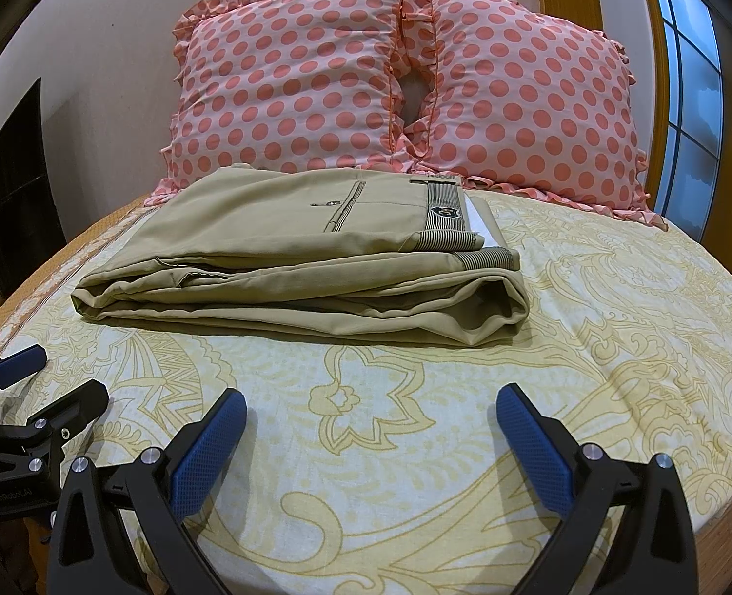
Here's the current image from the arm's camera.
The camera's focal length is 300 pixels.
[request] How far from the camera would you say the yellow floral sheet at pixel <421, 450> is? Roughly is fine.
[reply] 11 cm
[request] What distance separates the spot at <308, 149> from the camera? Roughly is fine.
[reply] 42 cm
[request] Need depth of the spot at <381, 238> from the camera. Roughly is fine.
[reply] 16 cm
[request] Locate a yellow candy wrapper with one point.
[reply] No yellow candy wrapper visible
